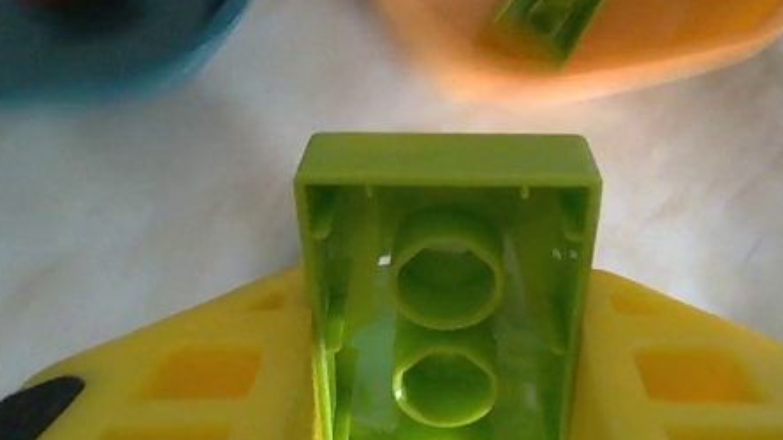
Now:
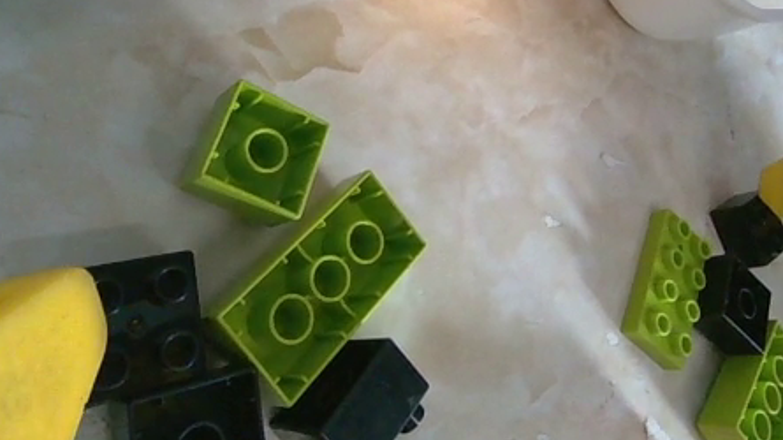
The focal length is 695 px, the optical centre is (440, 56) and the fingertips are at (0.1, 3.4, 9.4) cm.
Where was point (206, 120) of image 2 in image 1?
[298, 253]
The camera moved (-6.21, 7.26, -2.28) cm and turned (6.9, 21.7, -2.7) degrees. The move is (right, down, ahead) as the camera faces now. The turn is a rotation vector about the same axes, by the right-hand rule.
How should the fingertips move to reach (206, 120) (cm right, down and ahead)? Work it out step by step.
Match in image 1: (298, 253)
Lens distortion: small
Corrected for the turn = (298, 253) rotated by (-6.9, -21.7, 2.7) degrees = (-46, 378)
Parallax in y = 378 - 120 = 258 px
Pixels from centre = 378 - 56 = 322 px
Depth = (focal length * move down - pixels from centre * move ahead) / parallax = (695 * 7.26 - 322 * (-2.28)) / 258 = (5045.7 - (-734.16)) / 258 = 5779.86 / 258 = 22.4 cm
Right of the camera = (x - centre x) * depth / focal length = (206 - 440) * 22.4 / 695 = -7.5 cm
Down from the camera = (y - centre y) * depth / focal length = (120 - 56) * 22.4 / 695 = 2.1 cm
Offset = (right, down, depth) - fingertips = (-7.5, 2.1, 22.4) - (0.1, 3.4, 9.4) = (-7.6, -1.3, 13.0) cm
Between the fingers? no
